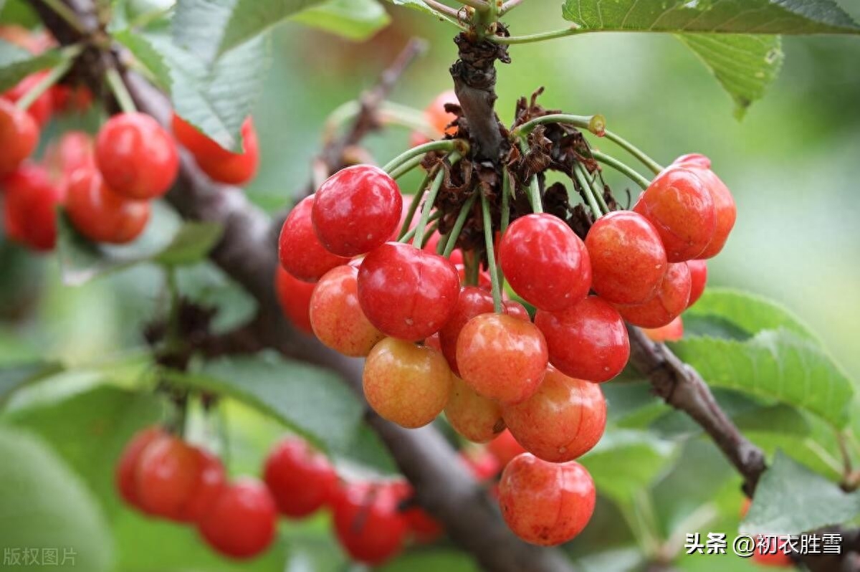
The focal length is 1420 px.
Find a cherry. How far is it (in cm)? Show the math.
Position in the image: (408, 291)
Endpoints: (360, 268), (452, 312)
Span in pixels = √((452 - 360)² + (312 - 268)²) = 102 px
Real span ≈ 1.9 cm
Distance from the camera = focal length · real span / span in pixels = 1420 · 1.9 / 102 = 26.5 cm
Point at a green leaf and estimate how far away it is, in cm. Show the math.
Position in the image: (284, 395)
Endpoints: (168, 373), (360, 418)
Span in pixels = √((360 - 168)² + (418 - 373)²) = 197 px
Real span ≈ 5.7 cm
Distance from the camera = focal length · real span / span in pixels = 1420 · 5.7 / 197 = 41.1 cm
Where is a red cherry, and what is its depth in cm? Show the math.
Position in the image: (559, 418)
Endpoints: (511, 434), (605, 403)
Span in pixels = √((605 - 511)² + (434 - 403)²) = 99 px
Real span ≈ 1.8 cm
Distance from the camera = focal length · real span / span in pixels = 1420 · 1.8 / 99 = 25.8 cm
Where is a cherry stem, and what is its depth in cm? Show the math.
Position in the image: (491, 254)
Endpoints: (482, 193), (499, 312)
Span in pixels = √((499 - 482)² + (312 - 193)²) = 120 px
Real span ≈ 2.3 cm
Distance from the camera = focal length · real span / span in pixels = 1420 · 2.3 / 120 = 27.2 cm
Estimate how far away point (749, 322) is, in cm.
35.3
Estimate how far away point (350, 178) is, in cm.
26.5
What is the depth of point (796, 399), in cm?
33.7
